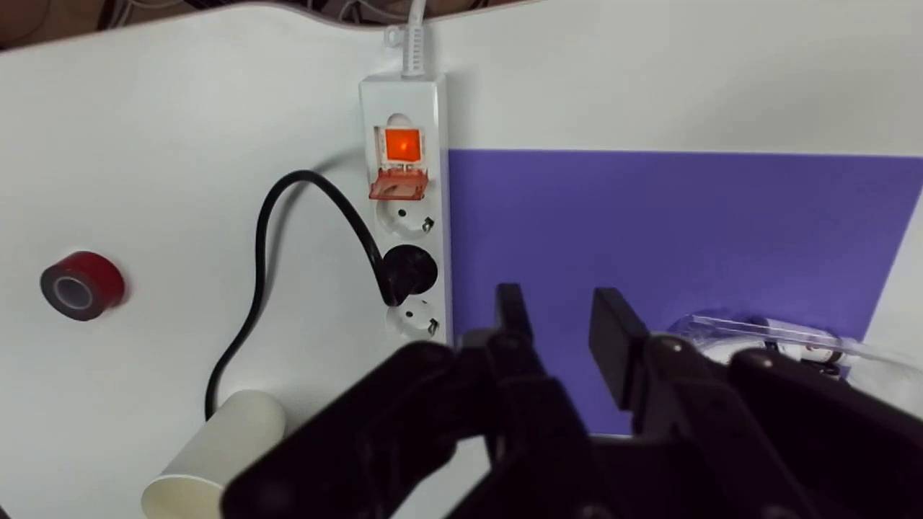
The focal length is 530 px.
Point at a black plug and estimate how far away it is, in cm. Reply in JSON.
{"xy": [412, 268], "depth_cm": 35.9}
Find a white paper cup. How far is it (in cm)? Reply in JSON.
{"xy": [231, 440], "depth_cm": 43.1}
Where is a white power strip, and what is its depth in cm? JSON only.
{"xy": [404, 94], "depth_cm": 31.5}
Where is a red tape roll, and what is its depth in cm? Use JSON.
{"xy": [82, 284], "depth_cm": 41.6}
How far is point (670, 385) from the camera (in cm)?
10.5
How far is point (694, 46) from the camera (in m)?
0.329
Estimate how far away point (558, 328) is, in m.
0.427
